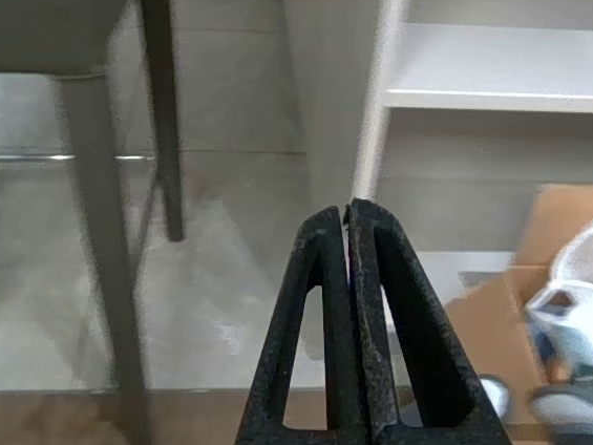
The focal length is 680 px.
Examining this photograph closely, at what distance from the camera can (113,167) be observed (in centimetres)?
60.2

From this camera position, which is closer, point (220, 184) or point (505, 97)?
point (505, 97)

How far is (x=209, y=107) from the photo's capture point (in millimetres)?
1550

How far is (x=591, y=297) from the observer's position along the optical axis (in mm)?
772

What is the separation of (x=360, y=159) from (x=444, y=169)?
504 mm

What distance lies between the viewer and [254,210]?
50.20 inches

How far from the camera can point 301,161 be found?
4.603ft

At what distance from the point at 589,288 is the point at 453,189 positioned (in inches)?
17.00

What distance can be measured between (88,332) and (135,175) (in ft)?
1.342

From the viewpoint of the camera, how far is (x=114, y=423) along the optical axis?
90.3 centimetres

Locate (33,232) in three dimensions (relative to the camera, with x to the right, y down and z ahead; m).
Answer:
(-0.463, 0.018, 1.193)

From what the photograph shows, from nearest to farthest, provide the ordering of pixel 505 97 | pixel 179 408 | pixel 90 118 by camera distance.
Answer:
pixel 90 118
pixel 505 97
pixel 179 408

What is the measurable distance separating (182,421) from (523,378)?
454mm

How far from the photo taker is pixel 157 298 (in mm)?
1090

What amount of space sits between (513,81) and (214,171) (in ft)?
2.468

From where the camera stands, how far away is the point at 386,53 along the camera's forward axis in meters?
0.657

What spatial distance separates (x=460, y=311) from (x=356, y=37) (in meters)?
0.363

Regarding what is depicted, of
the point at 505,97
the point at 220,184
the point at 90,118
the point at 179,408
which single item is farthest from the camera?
the point at 220,184

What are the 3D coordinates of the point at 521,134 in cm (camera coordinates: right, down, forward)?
(39.3, -15.2, 117.9)

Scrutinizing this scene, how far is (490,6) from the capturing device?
0.892 meters

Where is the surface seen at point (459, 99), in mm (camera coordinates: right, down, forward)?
(169, -126, 698)

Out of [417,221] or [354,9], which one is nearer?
[354,9]
